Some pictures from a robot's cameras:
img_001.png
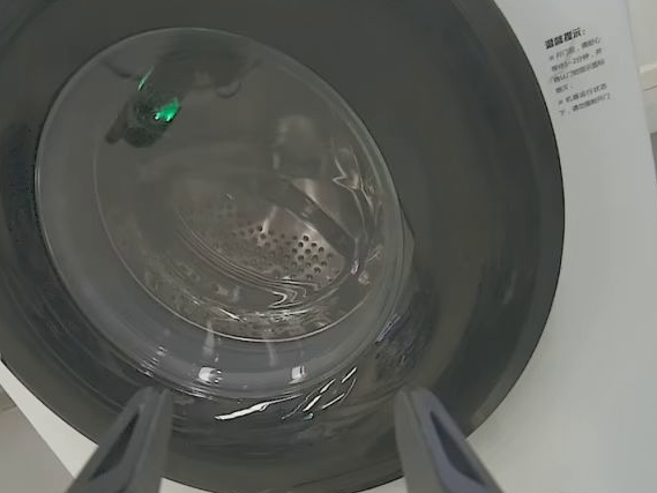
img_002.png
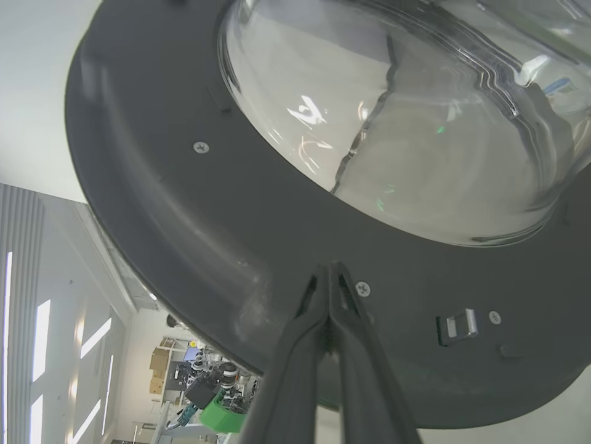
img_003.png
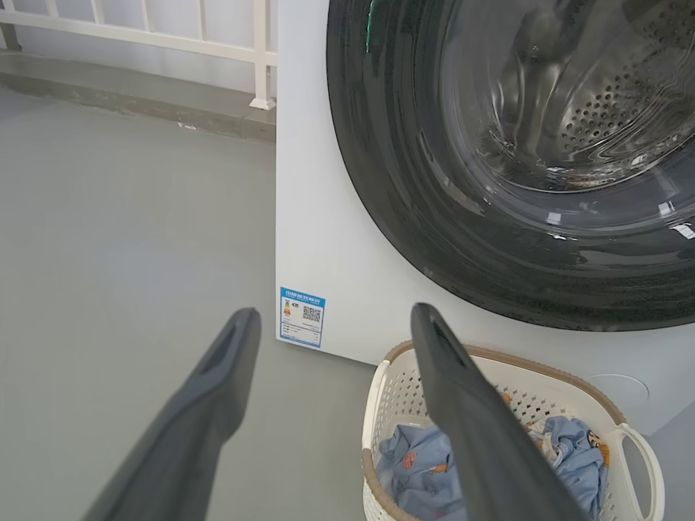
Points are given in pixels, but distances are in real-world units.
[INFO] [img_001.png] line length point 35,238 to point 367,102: 27.9 cm
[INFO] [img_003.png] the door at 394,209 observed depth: 37.7 cm
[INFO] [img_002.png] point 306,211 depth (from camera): 13.8 cm
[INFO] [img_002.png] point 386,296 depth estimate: 13.1 cm
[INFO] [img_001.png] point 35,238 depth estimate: 42.8 cm
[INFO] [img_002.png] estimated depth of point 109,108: 13.7 cm
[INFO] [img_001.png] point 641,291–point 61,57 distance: 40.1 cm
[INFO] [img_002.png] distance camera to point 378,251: 13.9 cm
